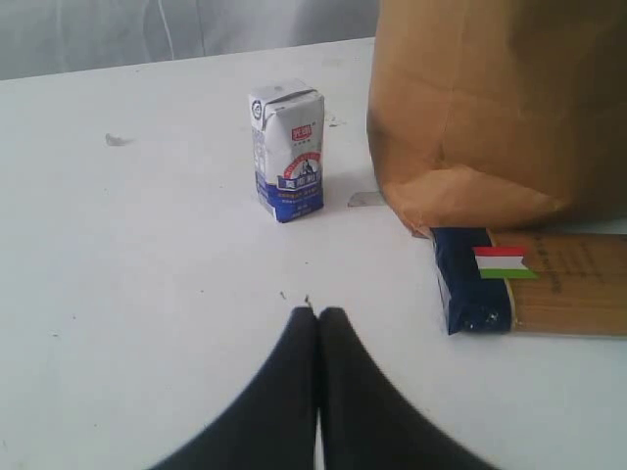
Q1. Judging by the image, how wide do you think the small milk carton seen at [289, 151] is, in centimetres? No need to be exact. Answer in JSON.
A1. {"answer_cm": 5}

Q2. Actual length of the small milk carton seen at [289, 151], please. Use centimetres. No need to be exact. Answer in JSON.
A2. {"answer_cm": 11}

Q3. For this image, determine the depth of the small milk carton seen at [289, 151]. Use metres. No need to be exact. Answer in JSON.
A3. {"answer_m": 0.35}

